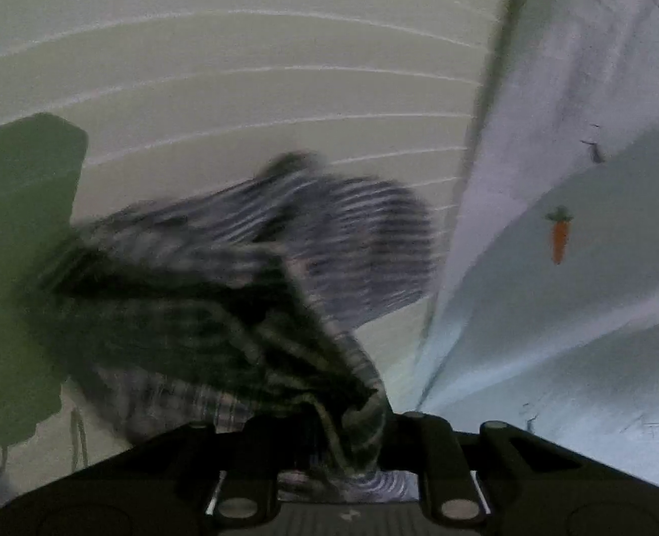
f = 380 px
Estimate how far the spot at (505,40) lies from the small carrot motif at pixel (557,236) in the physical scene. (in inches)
8.2 inches
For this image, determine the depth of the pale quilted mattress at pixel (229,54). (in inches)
9.4 inches
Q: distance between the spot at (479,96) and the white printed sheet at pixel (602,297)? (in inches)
9.6 inches
